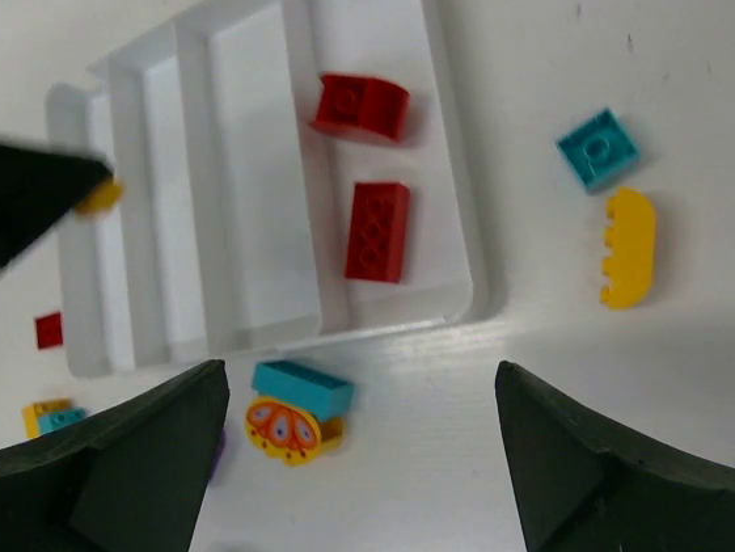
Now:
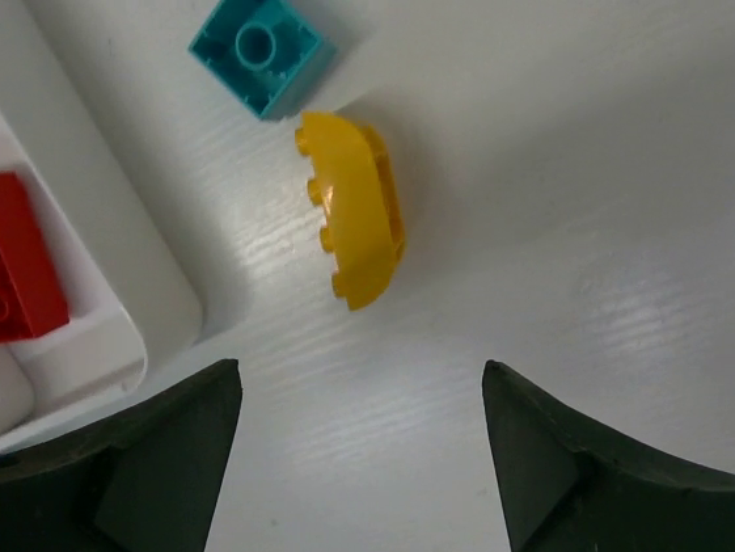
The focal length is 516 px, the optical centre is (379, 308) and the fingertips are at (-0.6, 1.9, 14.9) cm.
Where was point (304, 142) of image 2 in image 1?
[613, 205]
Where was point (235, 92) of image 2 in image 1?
[574, 170]
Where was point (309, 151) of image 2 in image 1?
[615, 211]
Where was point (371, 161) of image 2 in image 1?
[654, 224]
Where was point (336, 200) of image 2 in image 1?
[624, 242]
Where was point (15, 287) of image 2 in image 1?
[389, 250]
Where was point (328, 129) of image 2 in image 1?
[633, 199]
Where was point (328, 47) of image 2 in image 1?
[638, 158]
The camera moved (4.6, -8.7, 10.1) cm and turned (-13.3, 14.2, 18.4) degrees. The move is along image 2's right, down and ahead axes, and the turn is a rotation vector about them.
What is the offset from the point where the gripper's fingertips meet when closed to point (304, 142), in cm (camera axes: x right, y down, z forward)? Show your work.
Same point in image 1: (613, 205)
Lens distortion: small
With the camera's turn undone = (613, 205) rotated by (13.3, -14.2, -18.4) degrees = (424, 34)
Shift in x = 424 - 304 = 120 px
Pixels from centre = 424 - 379 = 45 px
Depth = (focal length * move right - pixels from centre * move ahead) / shift = (516 * 4.6 - 45 * 10.1) / 120 = (2373.6 - 454.5) / 120 = 1919.1 / 120 = 16.0 cm
Right of the camera = (x - centre x) * depth / focal length = (304 - 379) * 16.0 / 516 = -2.3 cm
Down from the camera = (y - centre y) * depth / focal length = (142 - 308) * 16.0 / 516 = -5.1 cm
From the fingertips = (right, down, depth) - fingertips = (-2.3, -5.1, 16.0) - (-0.6, 1.9, 14.9) = (-1.7, -7.0, 1.1) cm
Between the fingers? no
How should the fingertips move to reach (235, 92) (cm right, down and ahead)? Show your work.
Same point in image 1: (574, 170)
Lens distortion: small
With the camera's turn undone = (574, 170) rotated by (13.3, -14.2, -18.4) degrees = (377, 4)
Shift in x = 377 - 235 = 142 px
Pixels from centre = 377 - 379 = -2 px
Depth = (focal length * move right - pixels from centre * move ahead) / shift = (516 * 4.6 - (-2) * 10.1) / 142 = (2373.6 - (-20.2)) / 142 = 2393.8 / 142 = 16.9 cm
Right of the camera = (x - centre x) * depth / focal length = (235 - 379) * 16.9 / 516 = -4.7 cm
Down from the camera = (y - centre y) * depth / focal length = (92 - 308) * 16.9 / 516 = -7.1 cm
From the fingertips = (right, down, depth) - fingertips = (-4.7, -7.1, 16.9) - (-0.6, 1.9, 14.9) = (-4.1, -9.0, 2.0) cm
Between the fingers? no
